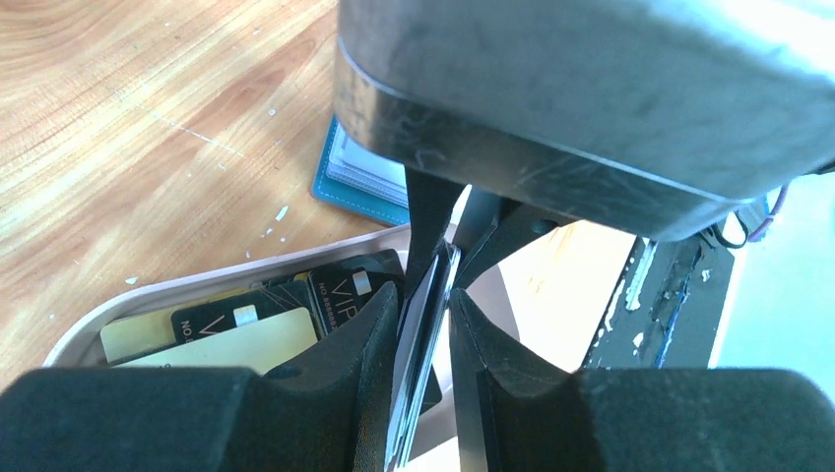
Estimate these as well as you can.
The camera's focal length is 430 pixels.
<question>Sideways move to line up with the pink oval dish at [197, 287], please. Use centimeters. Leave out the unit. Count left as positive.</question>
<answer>9.0</answer>
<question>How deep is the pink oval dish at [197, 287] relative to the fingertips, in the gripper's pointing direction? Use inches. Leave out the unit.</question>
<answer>0.4</answer>
